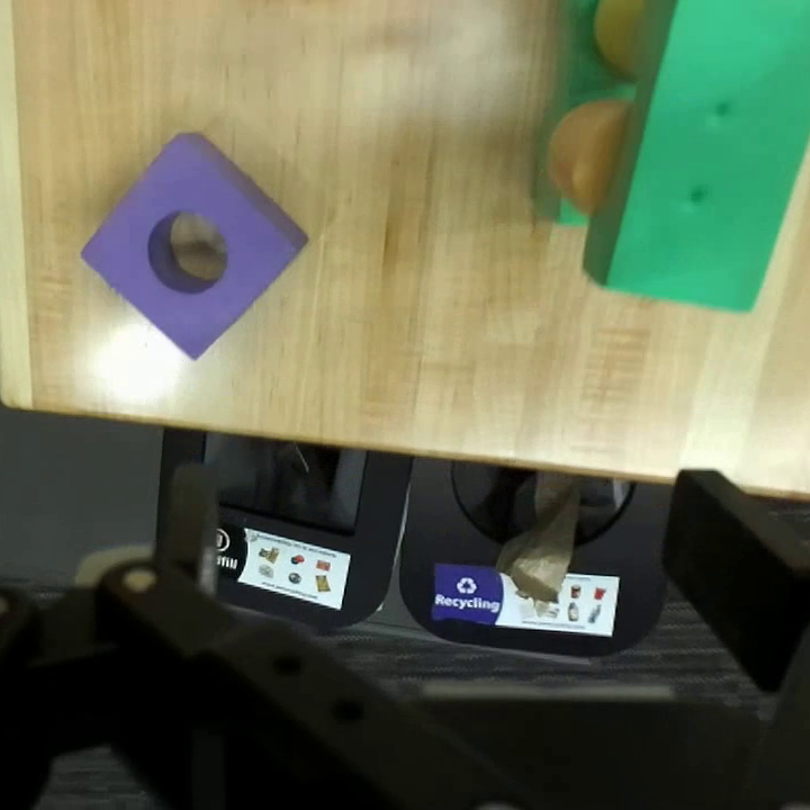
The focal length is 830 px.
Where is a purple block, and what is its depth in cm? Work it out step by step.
Position in the image: (194, 181)
Edge pixels: (135, 306), (250, 180)
Span in pixels = √((250 − 135)² + (306 − 180)²) = 171 px
Physical span ≈ 8.0 cm
Distance = focal length × physical span ÷ span in pixels = 830 × 8.0 ÷ 171 = 38.8 cm
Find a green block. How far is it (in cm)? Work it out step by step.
Position in the image: (738, 54)
Edge pixels: (630, 119), (801, 163)
Span in pixels = √((801 − 630)² + (163 − 119)²) = 177 px
Physical span ≈ 3.9 cm
Distance = focal length × physical span ÷ span in pixels = 830 × 3.9 ÷ 177 = 18.3 cm
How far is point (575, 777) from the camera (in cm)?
8.2
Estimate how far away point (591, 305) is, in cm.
39.5
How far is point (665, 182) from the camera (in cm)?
19.8
